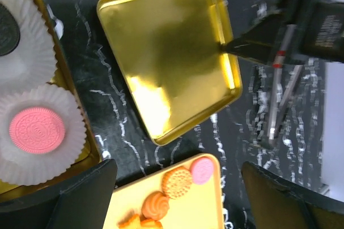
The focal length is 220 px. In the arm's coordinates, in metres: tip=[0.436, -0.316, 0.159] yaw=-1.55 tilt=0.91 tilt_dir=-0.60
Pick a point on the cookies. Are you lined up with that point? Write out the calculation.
Cookies: at (156, 206)
Spot straight below the gripper: (109, 136)
Gap right in the image: about 0.054 m
Gap up in the image: about -0.099 m
Image right, in the arm's axes = (cos(yaw), sin(yaw)) = (cos(-1.55), sin(-1.55)) = (0.021, -1.000)
Image up, in the arm's axes = (-sin(yaw), cos(yaw)) = (1.000, 0.021)
Move = gap right * image right + gap up * image up = 0.054 * (0.021, -1.000) + (-0.099) * (1.000, 0.021) = (-0.098, -0.056) m
Target = tip + move = (0.436, -0.316) + (-0.098, -0.056) = (0.338, -0.372) m
Length of the move = sqrt((-0.098)^2 + (-0.056)^2) = 0.113 m
Lined up (within 0.02 m)? 0.113 >= 0.02, so no
